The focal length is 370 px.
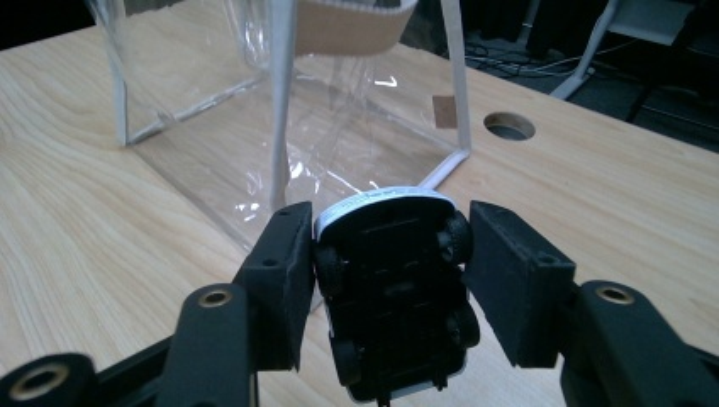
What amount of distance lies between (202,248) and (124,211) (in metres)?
0.08

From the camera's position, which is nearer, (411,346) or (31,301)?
(411,346)

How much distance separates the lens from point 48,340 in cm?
21.0

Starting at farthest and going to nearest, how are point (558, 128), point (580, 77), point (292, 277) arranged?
point (580, 77), point (558, 128), point (292, 277)

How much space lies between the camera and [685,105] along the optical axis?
1.62 m

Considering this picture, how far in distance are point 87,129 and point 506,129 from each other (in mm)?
411

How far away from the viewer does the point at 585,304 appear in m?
0.06

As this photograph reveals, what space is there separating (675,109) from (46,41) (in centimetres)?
213.1

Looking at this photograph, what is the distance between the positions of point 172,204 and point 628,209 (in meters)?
0.36

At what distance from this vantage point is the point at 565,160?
0.33 m

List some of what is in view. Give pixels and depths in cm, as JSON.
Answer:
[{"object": "upturned toy car", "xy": [394, 289], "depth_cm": 9.5}]

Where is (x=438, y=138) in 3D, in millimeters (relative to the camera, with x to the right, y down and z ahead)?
(73, -60, 335)

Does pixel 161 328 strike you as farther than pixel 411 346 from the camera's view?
Yes

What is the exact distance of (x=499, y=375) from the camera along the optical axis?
0.20 metres

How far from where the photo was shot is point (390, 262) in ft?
0.31

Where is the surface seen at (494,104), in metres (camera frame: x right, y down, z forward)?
(0.144, -0.106, 0.388)

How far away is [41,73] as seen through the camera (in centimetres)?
41.6

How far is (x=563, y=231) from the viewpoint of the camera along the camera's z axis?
0.887ft
